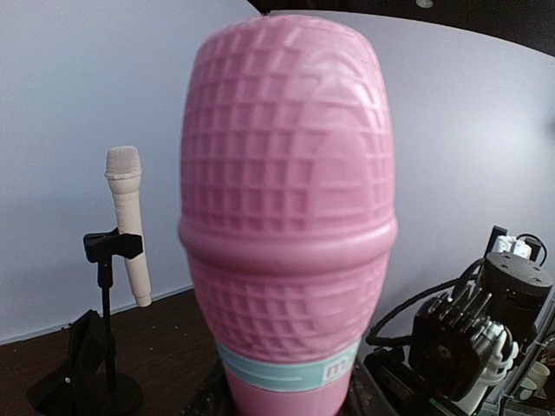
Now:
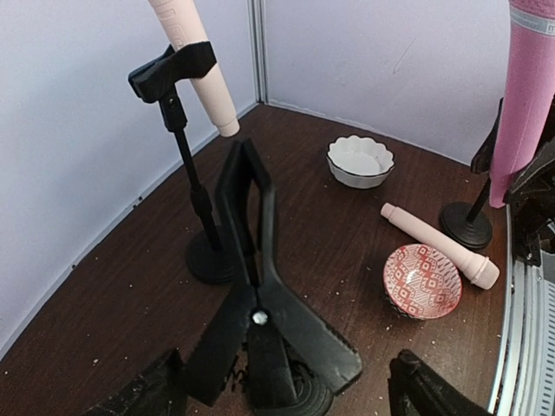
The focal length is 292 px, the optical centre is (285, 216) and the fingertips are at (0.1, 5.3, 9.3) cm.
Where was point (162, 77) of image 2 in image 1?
[104, 248]
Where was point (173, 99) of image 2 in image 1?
[107, 265]
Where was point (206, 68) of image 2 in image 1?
[135, 254]
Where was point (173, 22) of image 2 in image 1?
[121, 215]
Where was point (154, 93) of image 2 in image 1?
[96, 256]
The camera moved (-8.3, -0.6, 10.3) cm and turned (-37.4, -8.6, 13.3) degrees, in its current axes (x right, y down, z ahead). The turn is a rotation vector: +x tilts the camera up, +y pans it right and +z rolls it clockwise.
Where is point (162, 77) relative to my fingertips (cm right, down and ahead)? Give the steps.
Match in image 1: (104, 248)
Lens distortion: too large to triangulate
Depth ≈ 22.3 cm
Right of the camera ≈ -10.8 cm
Down from the camera ≈ -12.3 cm
Offset = (right, down, depth) - fingertips = (-10.8, -12.3, 22.3) - (0.1, 5.3, 9.3) = (-10.9, -17.6, 13.0) cm
Would closing now pinch that exact spot? no
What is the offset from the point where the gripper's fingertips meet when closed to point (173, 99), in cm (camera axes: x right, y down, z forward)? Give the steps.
Match in image 1: (107, 265)
Lens distortion: too large to triangulate
Depth ≈ 25.2 cm
Right of the camera ≈ -10.8 cm
Down from the camera ≈ -11.3 cm
Offset = (right, down, depth) - fingertips = (-10.8, -11.3, 25.2) - (0.1, 5.3, 9.3) = (-10.9, -16.6, 15.9) cm
Would closing now pinch that exact spot? no
